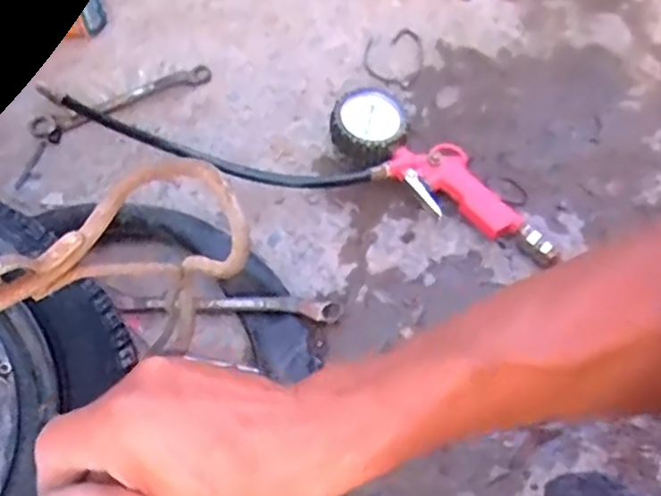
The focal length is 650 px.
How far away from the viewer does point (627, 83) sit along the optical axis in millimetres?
677

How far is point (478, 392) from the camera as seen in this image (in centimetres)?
27.3

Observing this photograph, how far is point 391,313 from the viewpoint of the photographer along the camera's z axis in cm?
56.1

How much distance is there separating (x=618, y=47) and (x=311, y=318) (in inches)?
17.32

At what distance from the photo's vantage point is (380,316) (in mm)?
558

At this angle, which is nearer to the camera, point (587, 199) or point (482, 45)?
point (587, 199)

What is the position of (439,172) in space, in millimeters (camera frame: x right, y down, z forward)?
(101, -70, 595)

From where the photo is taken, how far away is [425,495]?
19.27 inches

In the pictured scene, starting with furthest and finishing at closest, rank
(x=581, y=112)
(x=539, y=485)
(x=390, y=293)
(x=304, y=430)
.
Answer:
(x=581, y=112)
(x=390, y=293)
(x=539, y=485)
(x=304, y=430)

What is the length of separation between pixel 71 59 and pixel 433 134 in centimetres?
37.8

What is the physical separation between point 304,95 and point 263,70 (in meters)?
0.05

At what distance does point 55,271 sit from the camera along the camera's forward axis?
30.4cm

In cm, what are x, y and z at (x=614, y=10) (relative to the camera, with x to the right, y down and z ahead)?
(31.2, -26.1, 70.9)

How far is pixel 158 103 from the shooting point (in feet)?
2.14

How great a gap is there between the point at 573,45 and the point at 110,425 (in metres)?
0.61

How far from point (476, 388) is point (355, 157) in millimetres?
361

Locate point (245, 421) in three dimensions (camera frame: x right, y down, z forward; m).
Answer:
(-0.035, 0.072, 0.268)

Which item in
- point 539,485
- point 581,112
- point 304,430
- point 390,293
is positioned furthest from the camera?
point 581,112

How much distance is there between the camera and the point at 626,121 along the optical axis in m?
0.64

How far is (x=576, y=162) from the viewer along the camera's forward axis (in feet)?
2.02

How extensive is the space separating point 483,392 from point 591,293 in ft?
0.21

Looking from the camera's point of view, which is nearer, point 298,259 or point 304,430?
point 304,430

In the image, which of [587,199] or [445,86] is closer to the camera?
[587,199]
